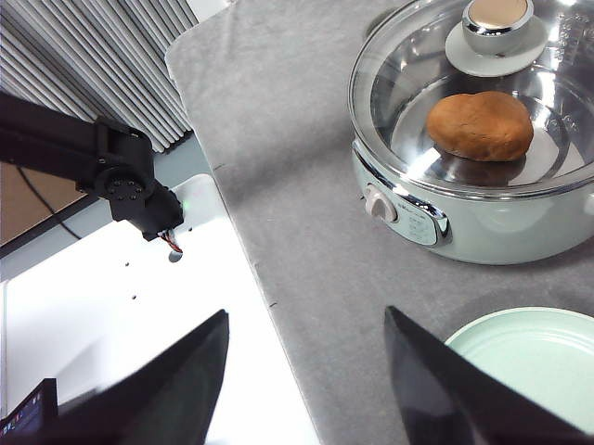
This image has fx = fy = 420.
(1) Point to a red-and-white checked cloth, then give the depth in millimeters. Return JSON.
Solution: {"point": null, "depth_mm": null}
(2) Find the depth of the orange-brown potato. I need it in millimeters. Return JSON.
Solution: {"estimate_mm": 366}
